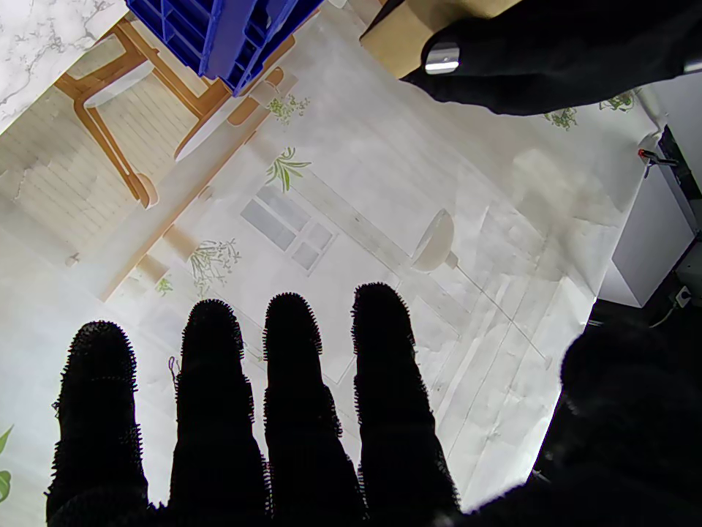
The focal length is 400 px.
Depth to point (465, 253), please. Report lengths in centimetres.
approximately 81.2 cm
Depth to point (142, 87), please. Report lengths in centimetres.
approximately 54.7 cm
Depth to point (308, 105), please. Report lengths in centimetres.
approximately 71.3 cm
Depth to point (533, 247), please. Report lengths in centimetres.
approximately 91.1 cm
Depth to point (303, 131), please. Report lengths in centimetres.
approximately 69.7 cm
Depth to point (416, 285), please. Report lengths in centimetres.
approximately 74.8 cm
